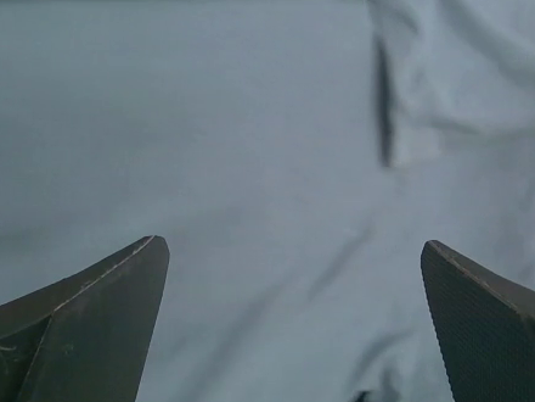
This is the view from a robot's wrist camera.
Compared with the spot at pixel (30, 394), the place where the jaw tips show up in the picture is higher.
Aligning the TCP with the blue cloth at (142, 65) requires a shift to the left.
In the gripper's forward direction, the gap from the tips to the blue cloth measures 8.7 centimeters.
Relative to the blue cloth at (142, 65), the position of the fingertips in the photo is lower.
